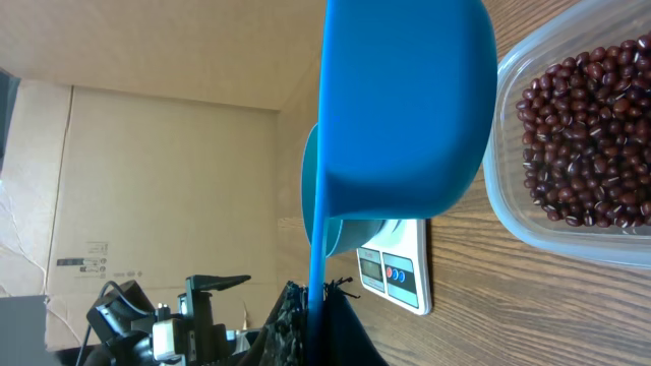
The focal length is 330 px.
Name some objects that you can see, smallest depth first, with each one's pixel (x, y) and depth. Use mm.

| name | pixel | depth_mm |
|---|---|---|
| clear plastic container | [587, 25] | 156 |
| white digital kitchen scale | [394, 264] | 397 |
| cardboard box | [99, 186] | 1011 |

